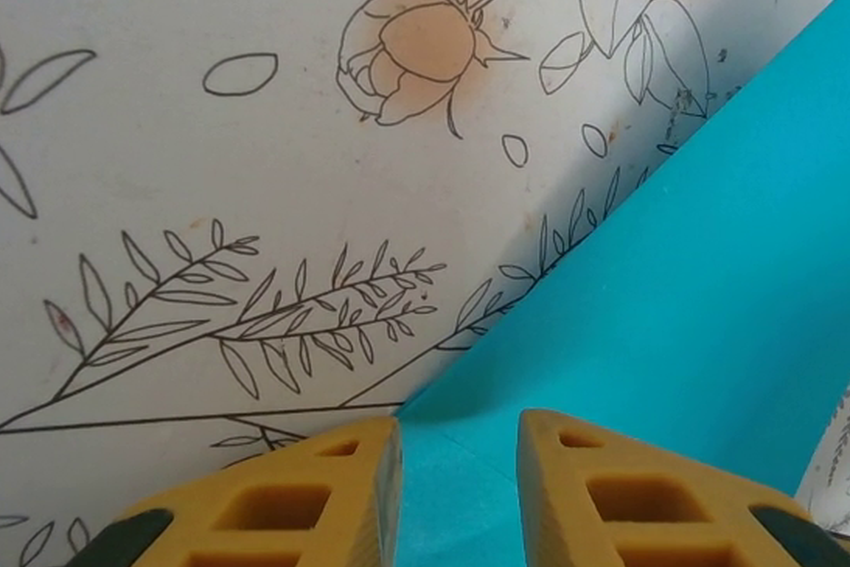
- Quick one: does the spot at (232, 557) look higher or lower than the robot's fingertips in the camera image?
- The spot at (232, 557) is lower in the camera image.
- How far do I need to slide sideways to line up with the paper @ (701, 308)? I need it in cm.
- Should be 4.8 cm right.
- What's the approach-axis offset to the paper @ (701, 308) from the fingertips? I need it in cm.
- Roughly 3.1 cm ahead of the tips.
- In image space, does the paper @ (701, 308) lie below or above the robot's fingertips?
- The paper @ (701, 308) appears above the robot's fingertips in the picture.
